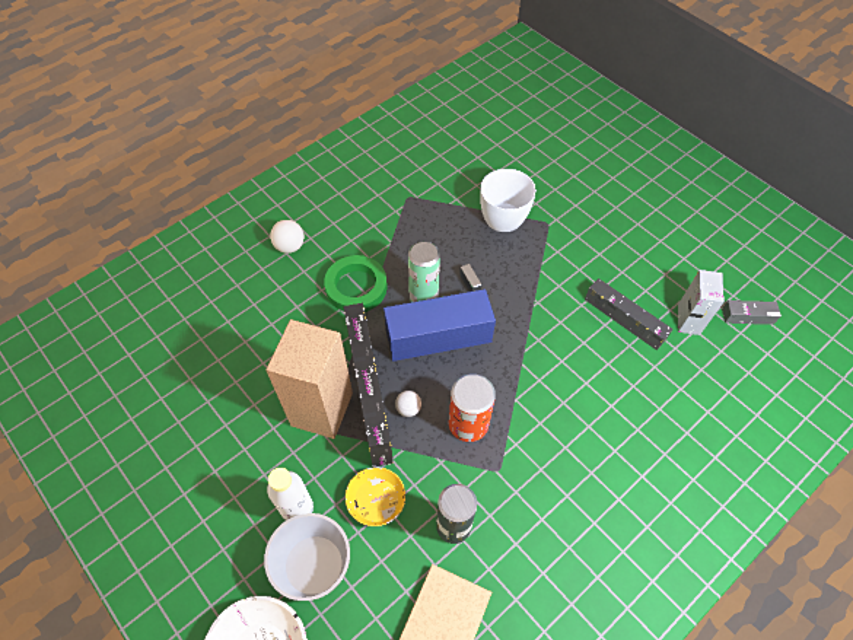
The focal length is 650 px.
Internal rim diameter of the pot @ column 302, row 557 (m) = 0.111
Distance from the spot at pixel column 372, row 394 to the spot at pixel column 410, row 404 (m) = 0.080
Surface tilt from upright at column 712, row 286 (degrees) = 90
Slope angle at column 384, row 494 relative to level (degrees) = 0
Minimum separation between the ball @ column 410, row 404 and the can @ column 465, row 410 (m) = 0.049
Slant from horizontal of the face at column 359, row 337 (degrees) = 0
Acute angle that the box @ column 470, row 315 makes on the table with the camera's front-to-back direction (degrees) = 77
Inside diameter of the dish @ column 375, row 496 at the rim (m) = 0.089
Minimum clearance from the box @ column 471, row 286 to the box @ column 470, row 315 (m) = 0.038
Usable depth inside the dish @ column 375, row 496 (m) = 0.020
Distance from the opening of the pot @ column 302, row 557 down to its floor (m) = 0.063
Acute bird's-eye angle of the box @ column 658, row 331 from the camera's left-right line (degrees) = 43
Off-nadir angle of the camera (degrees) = 32
